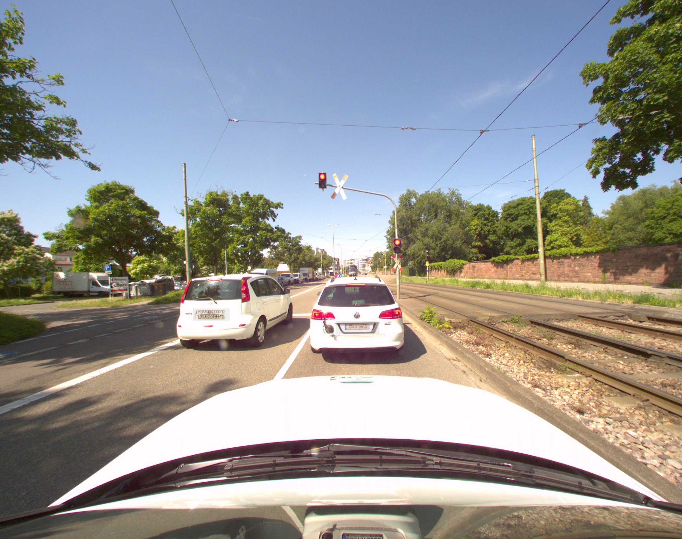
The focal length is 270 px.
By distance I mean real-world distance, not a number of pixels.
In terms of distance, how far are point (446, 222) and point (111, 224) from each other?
170ft

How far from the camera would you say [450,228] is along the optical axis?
48.2 meters

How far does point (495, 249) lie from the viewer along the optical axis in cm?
7821

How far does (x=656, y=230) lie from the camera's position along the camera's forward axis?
165ft

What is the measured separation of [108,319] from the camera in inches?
489

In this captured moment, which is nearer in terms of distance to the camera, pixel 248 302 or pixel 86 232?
pixel 248 302

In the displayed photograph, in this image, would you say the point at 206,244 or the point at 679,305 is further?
the point at 206,244

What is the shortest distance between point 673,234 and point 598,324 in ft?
215

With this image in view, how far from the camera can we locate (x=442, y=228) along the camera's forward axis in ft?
165

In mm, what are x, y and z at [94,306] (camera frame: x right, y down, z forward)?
(-16998, 2511, 19462)

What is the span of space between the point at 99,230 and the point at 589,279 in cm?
3518

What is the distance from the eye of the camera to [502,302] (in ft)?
34.7

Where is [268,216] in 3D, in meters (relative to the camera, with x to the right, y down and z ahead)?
(-9.34, -6.83, 35.93)

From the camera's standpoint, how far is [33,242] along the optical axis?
3121cm

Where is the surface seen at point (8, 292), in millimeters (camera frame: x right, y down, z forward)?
(-36495, 2482, 31208)

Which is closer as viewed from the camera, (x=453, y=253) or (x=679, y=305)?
(x=679, y=305)

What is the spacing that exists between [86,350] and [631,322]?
40.6 ft

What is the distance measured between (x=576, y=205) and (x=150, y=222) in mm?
88121

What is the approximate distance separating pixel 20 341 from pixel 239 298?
805 centimetres

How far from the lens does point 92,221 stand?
20566 mm

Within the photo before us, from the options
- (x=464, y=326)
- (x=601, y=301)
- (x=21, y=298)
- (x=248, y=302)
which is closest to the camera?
(x=248, y=302)

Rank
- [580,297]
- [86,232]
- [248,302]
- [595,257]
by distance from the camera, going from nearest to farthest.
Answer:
1. [248,302]
2. [580,297]
3. [595,257]
4. [86,232]

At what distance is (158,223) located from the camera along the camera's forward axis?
23.7 m
